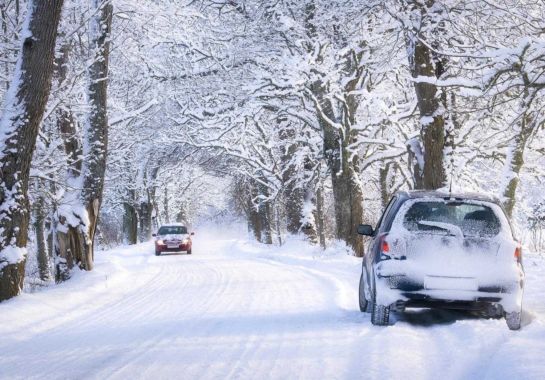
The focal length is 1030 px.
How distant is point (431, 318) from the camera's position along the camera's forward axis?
1432 centimetres

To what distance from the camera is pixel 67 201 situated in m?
26.6

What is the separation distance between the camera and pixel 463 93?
71.2 feet

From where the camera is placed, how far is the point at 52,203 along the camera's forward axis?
24219 mm

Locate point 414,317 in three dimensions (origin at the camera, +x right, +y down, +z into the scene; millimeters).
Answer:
(2022, 1813, 14594)

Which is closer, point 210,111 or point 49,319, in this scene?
point 49,319

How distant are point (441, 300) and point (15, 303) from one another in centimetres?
756

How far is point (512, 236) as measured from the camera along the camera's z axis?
12773 mm

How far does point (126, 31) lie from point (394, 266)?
18.6 meters

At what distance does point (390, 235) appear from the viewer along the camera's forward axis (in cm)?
1299

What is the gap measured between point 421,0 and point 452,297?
12058mm

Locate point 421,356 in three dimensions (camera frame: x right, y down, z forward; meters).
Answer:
(1.46, 1.63, 10.05)

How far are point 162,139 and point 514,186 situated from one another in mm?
19362

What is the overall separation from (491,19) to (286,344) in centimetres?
1314

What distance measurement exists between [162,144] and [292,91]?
17234mm

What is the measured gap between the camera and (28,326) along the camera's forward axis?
1484 cm

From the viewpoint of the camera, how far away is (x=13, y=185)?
17.4 m

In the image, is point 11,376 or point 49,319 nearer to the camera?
point 11,376

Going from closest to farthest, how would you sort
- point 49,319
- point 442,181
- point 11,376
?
point 11,376 → point 49,319 → point 442,181

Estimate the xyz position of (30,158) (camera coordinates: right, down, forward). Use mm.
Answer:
(-4254, -563, 18062)

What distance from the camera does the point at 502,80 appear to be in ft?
70.1

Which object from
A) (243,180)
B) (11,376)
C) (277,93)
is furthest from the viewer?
(243,180)

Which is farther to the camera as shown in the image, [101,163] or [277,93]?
[277,93]
